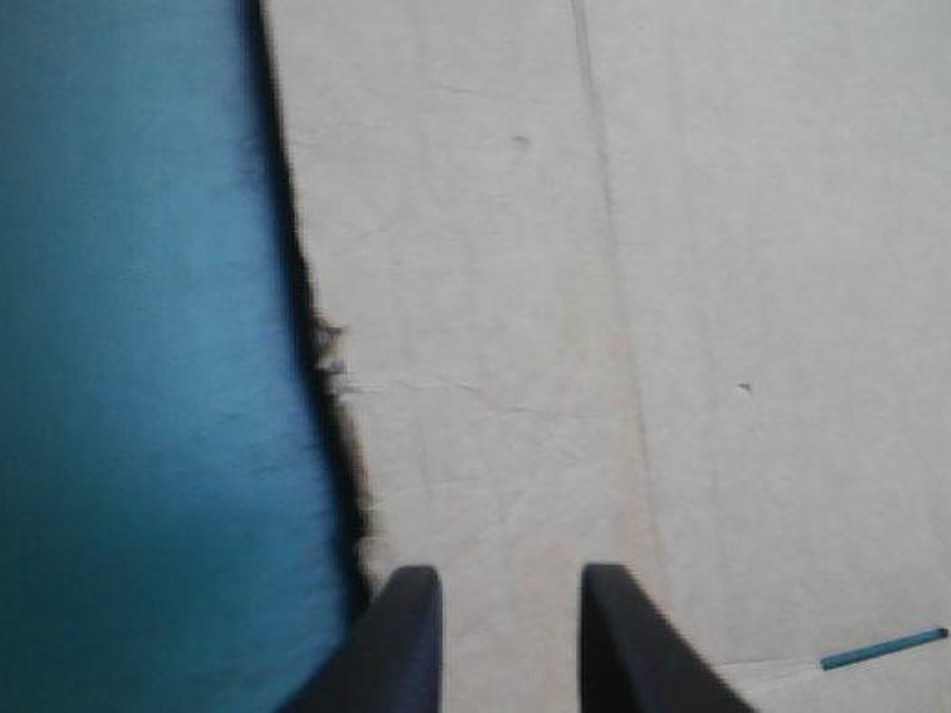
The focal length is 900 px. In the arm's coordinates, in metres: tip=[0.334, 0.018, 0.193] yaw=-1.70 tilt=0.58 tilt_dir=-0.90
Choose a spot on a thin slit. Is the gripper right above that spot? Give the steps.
Thin slit: at (884, 648)
Spot straight below the gripper: (323, 543)
Gap right in the image ≈ 0.185 m
Gap up in the image ≈ -0.048 m
Image right, in the arm's axes = (cos(yaw), sin(yaw)) = (cos(-1.70), sin(-1.70)) = (-0.129, -0.992)
Image up, in the arm's axes = (-sin(yaw), cos(yaw)) = (0.992, -0.129)
Move = gap right × image right + gap up × image up = 0.185 × (-0.129, -0.992) + (-0.048) × (0.992, -0.129) = (-0.071, -0.177) m
New position = tip + move = (0.334, 0.018) + (-0.071, -0.177) = (0.263, -0.159) m
Length of the move = √((-0.071)² + (-0.177)²) = 0.191 m
Lined up (within 0.02 m)? 0.191 ≥ 0.02, so no
